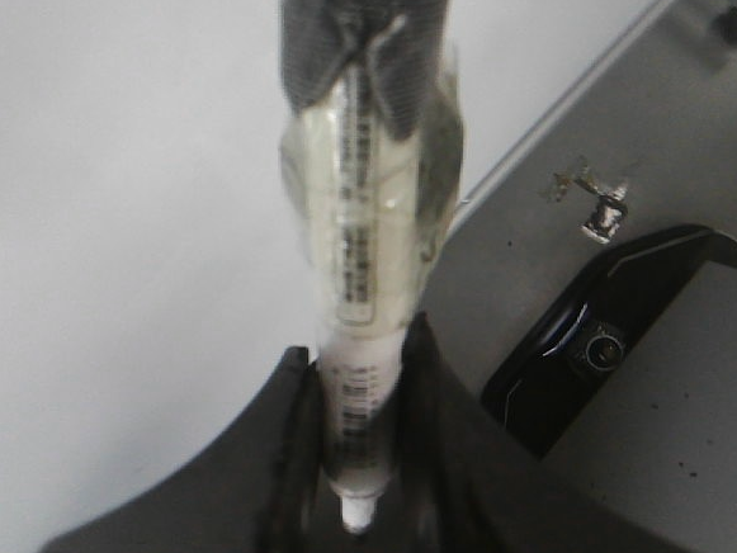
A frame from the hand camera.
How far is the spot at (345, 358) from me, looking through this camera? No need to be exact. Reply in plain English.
10 centimeters.
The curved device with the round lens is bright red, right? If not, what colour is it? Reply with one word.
Black
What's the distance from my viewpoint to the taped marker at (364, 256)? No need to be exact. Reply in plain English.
The depth is 9 centimeters.
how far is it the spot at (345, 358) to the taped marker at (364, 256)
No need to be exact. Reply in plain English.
My estimate is 2 centimeters.
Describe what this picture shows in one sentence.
A close, slightly blurry view of a white marker-like object with dark printing and clear wrapping or tape near its top, held by dark gripper parts, with a pale surface on the left and a grey surface with a dark lensed device on the right.
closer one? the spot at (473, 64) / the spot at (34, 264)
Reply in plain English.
Should be the spot at (34, 264).
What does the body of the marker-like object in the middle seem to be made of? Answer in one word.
Plastic
